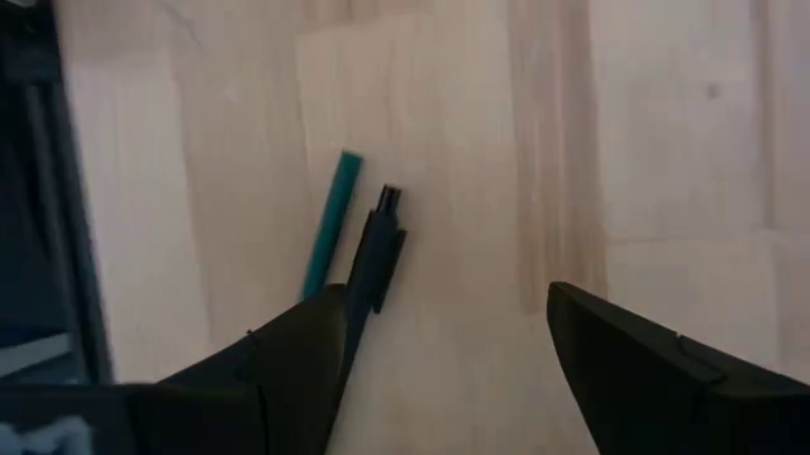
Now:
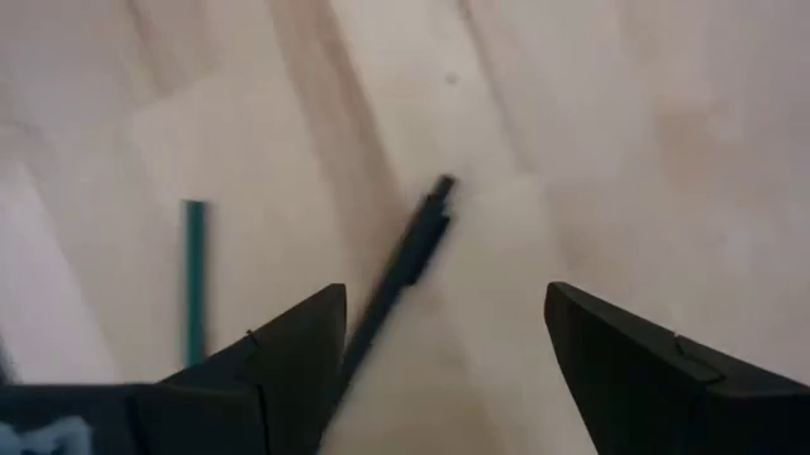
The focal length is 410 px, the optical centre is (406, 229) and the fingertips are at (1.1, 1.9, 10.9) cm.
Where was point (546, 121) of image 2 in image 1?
out of view
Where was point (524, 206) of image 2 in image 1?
[750, 266]
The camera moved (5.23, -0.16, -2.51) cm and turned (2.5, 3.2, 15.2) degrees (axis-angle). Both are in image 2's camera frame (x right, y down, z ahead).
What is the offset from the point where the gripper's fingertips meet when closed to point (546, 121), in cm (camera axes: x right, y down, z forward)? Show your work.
Same point in image 1: out of view, so can't triangulate
Depth ~ 14.7 cm
Right of the camera = (x - centre x) * depth / focal length = (546 - 406) * 14.7 / 410 = 5.0 cm
Down from the camera = (y - centre y) * depth / focal length = (121 - 229) * 14.7 / 410 = -3.9 cm
Offset = (right, down, depth) - fingertips = (5.0, -3.9, 14.7) - (1.1, 1.9, 10.9) = (3.9, -5.8, 3.8) cm
Between the fingers? no
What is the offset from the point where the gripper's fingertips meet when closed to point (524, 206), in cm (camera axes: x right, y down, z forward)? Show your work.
Same point in image 1: (750, 266)
Lens distortion: small
With the camera's turn undone = (750, 266) rotated by (-2.5, -3.2, -15.2) degrees = (713, 197)
Shift in x = 713 - 524 = 189 px
Pixels from centre = 713 - 406 = 307 px
Depth = (focal length * move right - pixels from centre * move ahead) / shift = (410 * 5.23 - 307 * (-2.51)) / 189 = (2144.3 - (-770.57)) / 189 = 2914.87 / 189 = 15.4 cm
Right of the camera = (x - centre x) * depth / focal length = (524 - 406) * 15.4 / 410 = 4.4 cm
Down from the camera = (y - centre y) * depth / focal length = (206 - 229) * 15.4 / 410 = -0.9 cm
Offset = (right, down, depth) - fingertips = (4.4, -0.9, 15.4) - (1.1, 1.9, 10.9) = (3.3, -2.8, 4.5) cm
Between the fingers? no
